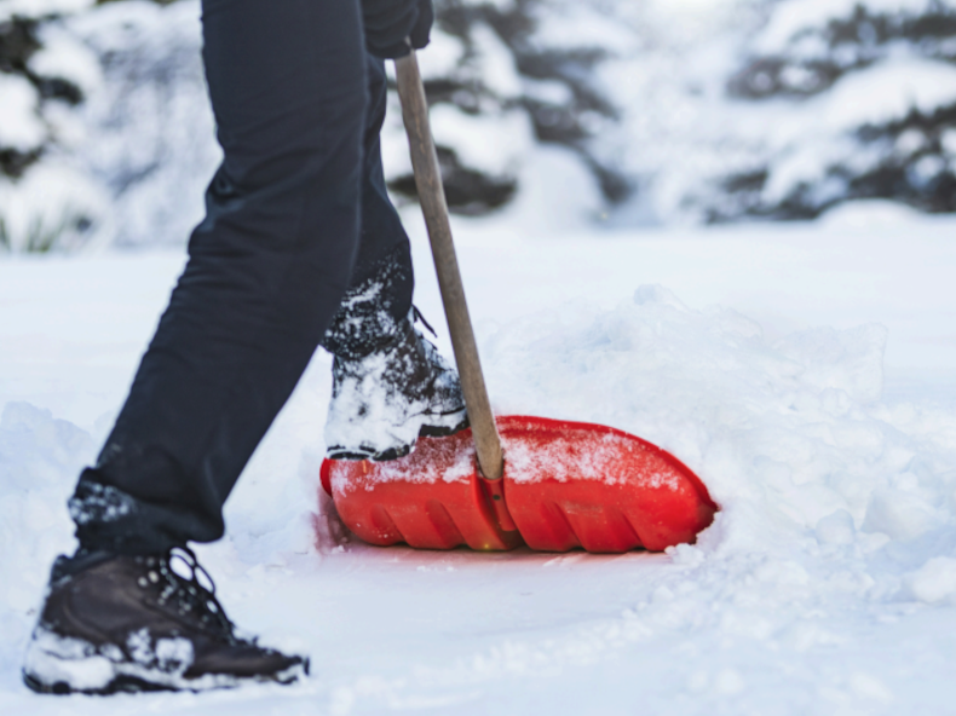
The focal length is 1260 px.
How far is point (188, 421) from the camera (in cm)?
124.1
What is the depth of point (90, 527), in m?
1.25
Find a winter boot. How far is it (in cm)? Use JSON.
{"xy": [142, 631], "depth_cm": 126.1}
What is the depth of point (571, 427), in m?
1.71
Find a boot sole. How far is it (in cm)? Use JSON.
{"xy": [165, 683], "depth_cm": 126.3}
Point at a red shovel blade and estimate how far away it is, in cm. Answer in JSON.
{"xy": [528, 496], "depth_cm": 169.8}
